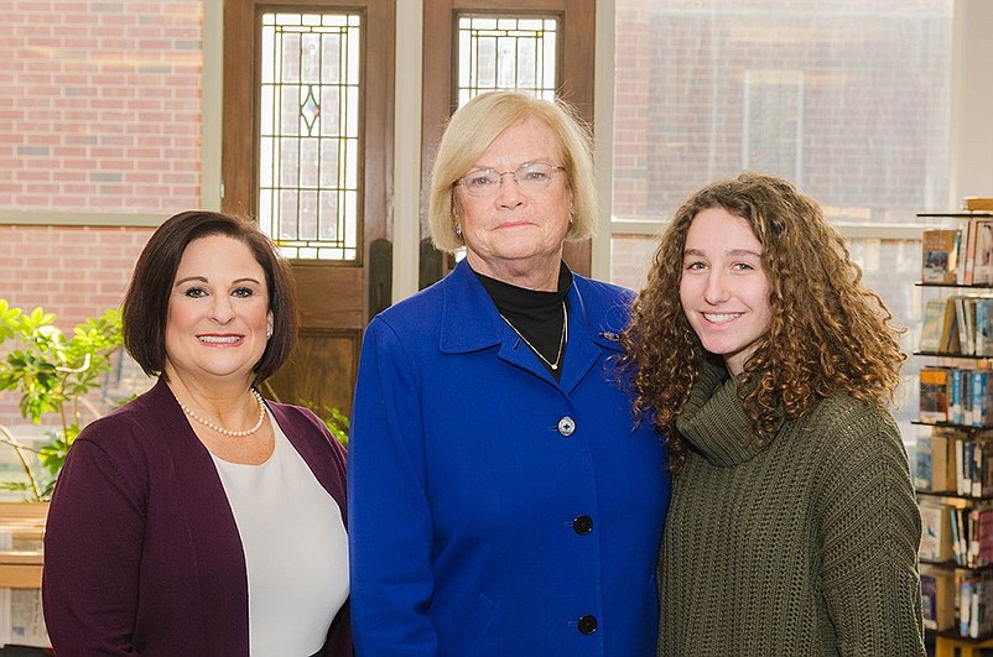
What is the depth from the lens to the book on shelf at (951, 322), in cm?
475.4
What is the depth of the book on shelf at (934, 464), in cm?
475.8
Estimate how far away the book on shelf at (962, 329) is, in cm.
470.7
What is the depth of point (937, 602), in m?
4.73
